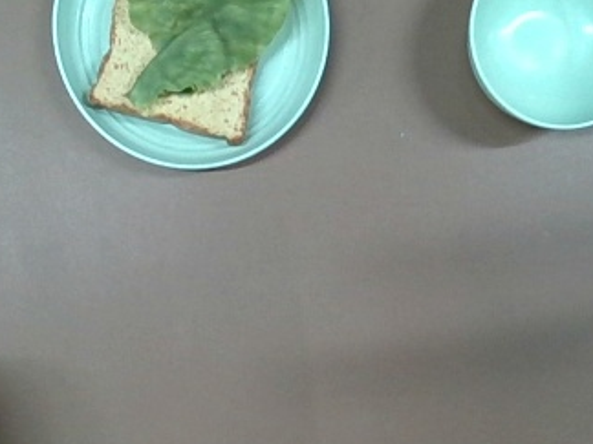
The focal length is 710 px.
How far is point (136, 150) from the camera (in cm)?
52.6
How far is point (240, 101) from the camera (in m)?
0.52
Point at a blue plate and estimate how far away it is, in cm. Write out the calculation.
Pixel: (293, 64)
Opposite edges: (53, 26), (328, 26)
Size in the image = 328 - 53 = 275 px
Physical size ≈ 20.0 cm
Depth = focal length * physical size / size in the image = 710 * 20.0 / 275 = 51.6 cm
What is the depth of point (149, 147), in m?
0.53
